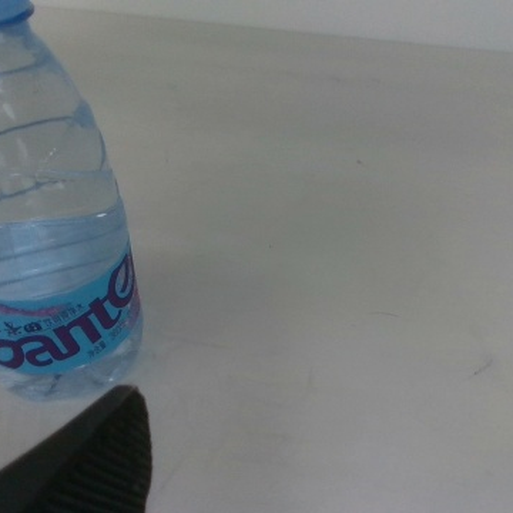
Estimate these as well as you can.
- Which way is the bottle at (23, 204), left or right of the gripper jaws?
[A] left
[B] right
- A
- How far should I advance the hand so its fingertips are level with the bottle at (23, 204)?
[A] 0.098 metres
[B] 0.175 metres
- A
